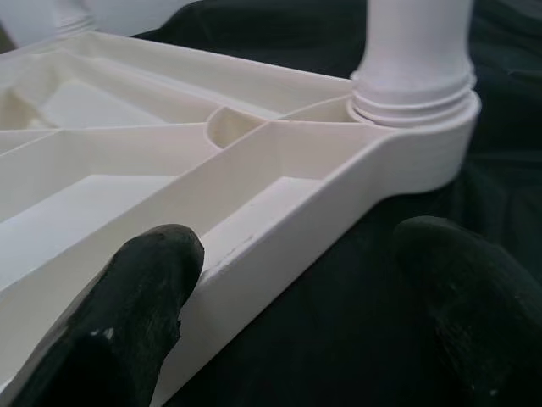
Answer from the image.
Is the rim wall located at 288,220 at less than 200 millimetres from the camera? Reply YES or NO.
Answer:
YES
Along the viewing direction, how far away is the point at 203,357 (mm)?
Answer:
101
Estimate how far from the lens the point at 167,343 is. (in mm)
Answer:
75
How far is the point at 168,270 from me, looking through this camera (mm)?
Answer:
75
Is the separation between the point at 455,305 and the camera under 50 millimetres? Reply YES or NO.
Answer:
NO
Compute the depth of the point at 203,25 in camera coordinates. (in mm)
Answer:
389
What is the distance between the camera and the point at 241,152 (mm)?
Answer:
144
